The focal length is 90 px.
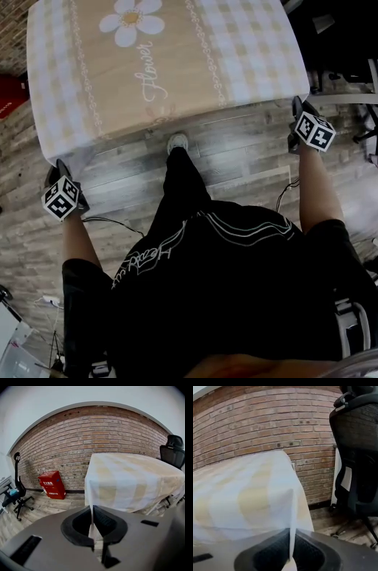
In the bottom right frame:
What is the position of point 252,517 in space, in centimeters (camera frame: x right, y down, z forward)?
(-4.3, 5.0, 10.6)

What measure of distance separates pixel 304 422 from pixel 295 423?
8.4 centimetres

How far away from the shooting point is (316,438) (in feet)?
2.52

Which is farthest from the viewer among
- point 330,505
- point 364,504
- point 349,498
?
point 330,505

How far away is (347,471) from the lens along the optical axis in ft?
1.72

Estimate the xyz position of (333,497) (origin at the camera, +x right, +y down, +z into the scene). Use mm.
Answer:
(577, 226, 969)

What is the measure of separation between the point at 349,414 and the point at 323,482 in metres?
0.72

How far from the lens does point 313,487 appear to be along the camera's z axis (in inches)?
37.42

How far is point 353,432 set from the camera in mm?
392

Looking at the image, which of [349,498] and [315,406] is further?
[315,406]

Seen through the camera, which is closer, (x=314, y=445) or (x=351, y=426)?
(x=351, y=426)

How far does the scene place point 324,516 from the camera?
912mm

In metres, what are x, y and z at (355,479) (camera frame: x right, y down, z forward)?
(0.437, -0.001, 0.462)

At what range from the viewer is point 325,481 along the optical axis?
0.94 meters

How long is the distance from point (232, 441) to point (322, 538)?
0.92 meters

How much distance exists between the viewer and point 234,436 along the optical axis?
70.8cm

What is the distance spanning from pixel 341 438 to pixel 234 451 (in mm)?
876

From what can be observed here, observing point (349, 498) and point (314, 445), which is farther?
point (314, 445)

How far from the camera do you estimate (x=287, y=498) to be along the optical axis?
0.11 metres

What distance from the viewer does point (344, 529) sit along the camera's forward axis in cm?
69.2

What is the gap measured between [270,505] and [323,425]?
0.90 m

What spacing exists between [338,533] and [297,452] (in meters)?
0.85

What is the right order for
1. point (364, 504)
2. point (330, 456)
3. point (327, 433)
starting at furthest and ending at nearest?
point (330, 456)
point (327, 433)
point (364, 504)
